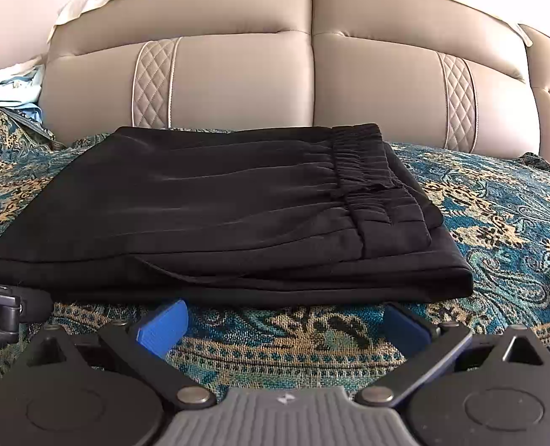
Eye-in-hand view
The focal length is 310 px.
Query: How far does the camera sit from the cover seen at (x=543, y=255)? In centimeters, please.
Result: 19
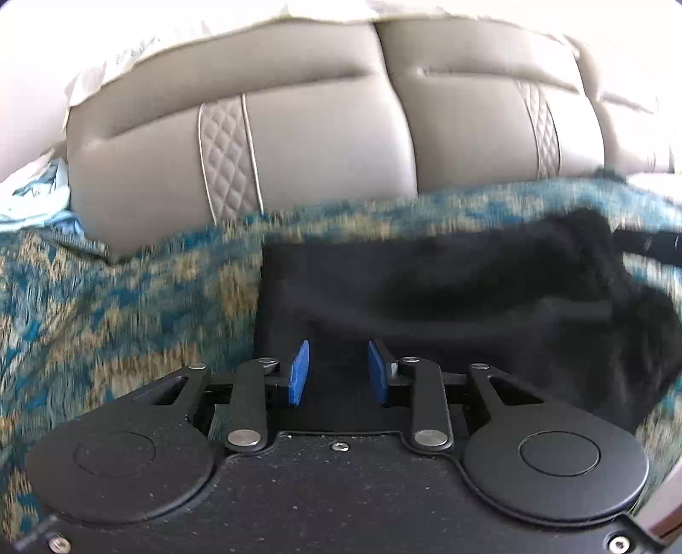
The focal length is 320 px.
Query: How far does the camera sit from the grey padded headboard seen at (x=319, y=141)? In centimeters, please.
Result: 51
